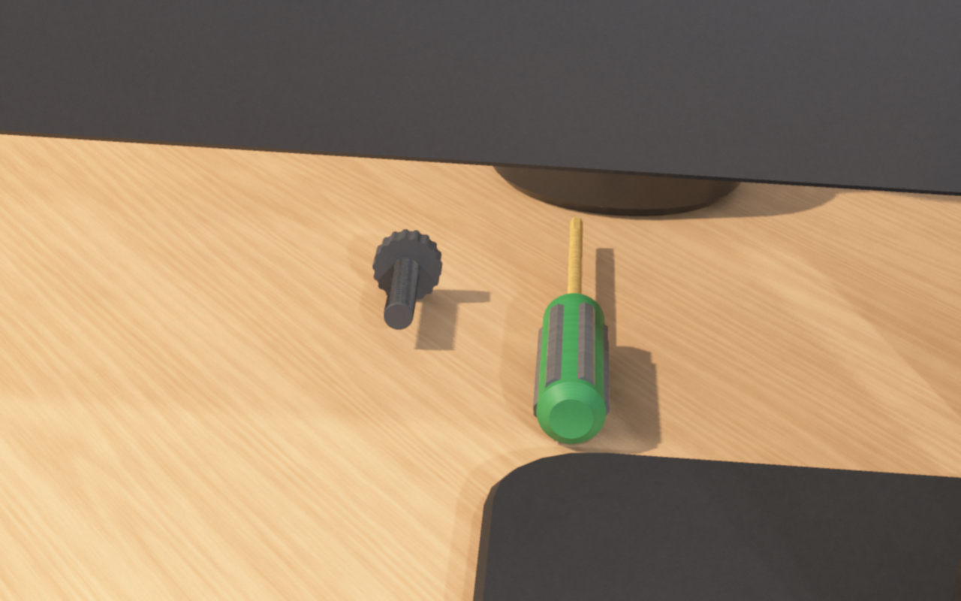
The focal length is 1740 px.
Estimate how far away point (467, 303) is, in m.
0.486
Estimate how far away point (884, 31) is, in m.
0.260
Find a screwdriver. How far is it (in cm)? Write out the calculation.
Location: (572, 359)
Edges: (538, 330), (607, 330)
Apparent size = 607 - 538 = 69 px
Physical size ≈ 1.8 cm
Depth = focal length × physical size / apparent size = 1740 × 1.8 / 69 = 45.4 cm
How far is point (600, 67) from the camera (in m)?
0.264
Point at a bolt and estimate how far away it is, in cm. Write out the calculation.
Location: (405, 273)
Edges: (375, 258), (427, 294)
Apparent size = √((427 - 375)² + (294 - 258)²) = 63 px
Physical size ≈ 1.8 cm
Depth = focal length × physical size / apparent size = 1740 × 1.8 / 63 = 49.7 cm
